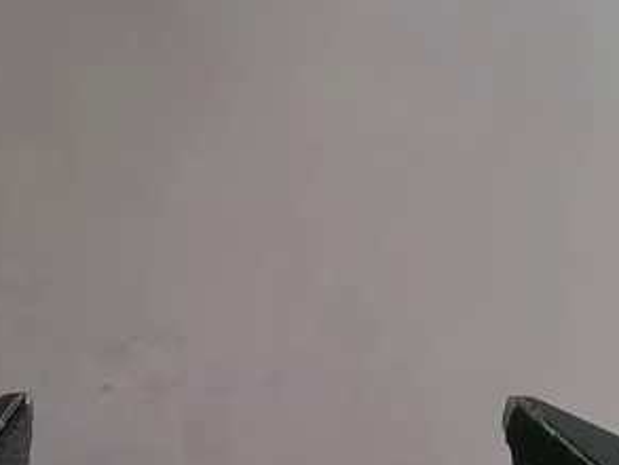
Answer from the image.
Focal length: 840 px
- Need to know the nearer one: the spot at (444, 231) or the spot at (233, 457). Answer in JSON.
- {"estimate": "spot at (233, 457)"}
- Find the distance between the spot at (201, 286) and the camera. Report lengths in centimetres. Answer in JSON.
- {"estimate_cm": 19.9}
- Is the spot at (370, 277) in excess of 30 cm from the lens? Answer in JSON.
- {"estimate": false}
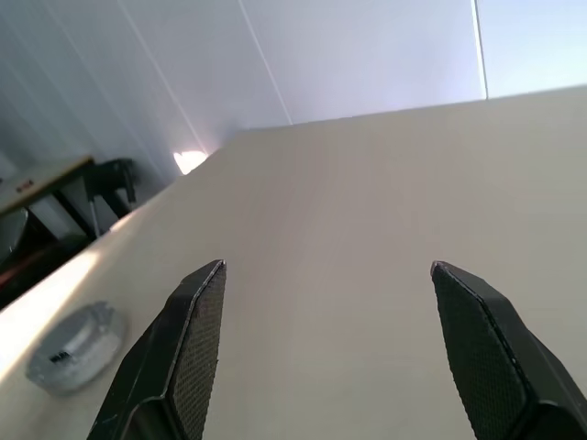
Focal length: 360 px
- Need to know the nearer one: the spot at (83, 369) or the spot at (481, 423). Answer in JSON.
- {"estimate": "spot at (481, 423)"}
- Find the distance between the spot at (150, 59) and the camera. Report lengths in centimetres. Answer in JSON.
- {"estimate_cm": 88.0}
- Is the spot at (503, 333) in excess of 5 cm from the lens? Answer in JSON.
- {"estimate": true}
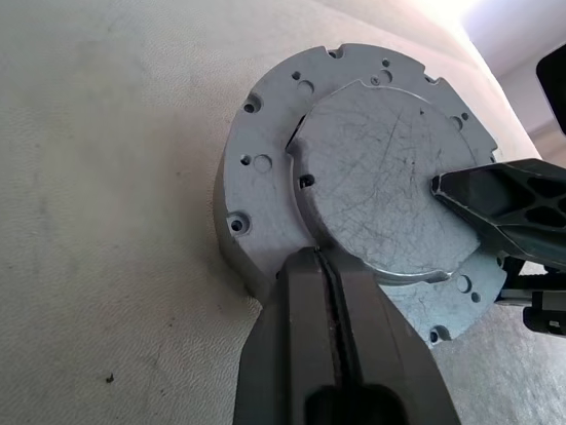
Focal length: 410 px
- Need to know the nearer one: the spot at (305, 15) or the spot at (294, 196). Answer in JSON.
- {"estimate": "spot at (294, 196)"}
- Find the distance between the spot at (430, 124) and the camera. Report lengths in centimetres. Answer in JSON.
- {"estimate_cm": 13.1}
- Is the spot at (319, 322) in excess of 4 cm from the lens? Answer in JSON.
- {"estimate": true}
